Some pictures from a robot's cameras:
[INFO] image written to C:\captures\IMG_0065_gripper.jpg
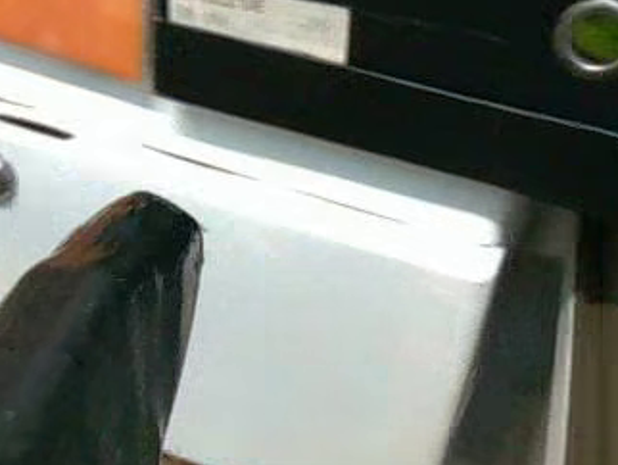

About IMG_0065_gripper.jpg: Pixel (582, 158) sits 0.236 meters from the camera.
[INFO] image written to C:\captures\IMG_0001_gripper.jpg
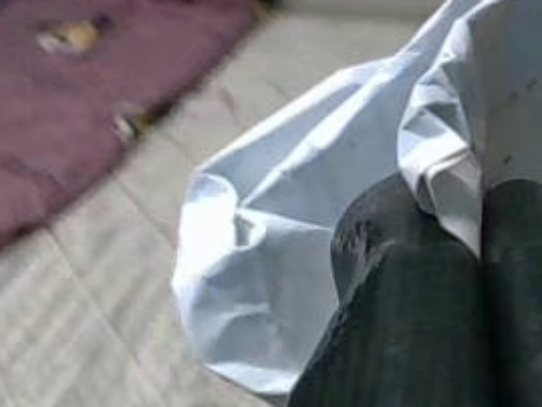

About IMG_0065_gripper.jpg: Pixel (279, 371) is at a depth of 0.323 meters.
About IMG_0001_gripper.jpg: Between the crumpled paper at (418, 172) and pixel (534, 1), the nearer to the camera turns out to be the crumpled paper at (418, 172).
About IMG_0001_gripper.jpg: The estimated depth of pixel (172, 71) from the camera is 1.176 meters.
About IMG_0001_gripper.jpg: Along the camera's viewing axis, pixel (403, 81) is 0.111 meters out.
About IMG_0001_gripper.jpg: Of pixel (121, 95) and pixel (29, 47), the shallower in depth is pixel (121, 95).
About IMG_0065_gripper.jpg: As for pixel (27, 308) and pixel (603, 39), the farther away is pixel (603, 39).
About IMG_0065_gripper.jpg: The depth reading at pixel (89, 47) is 0.309 meters.
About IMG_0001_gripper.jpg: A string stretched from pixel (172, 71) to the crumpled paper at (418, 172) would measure 1.117 meters.
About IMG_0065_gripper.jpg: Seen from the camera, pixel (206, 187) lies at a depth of 0.296 meters.
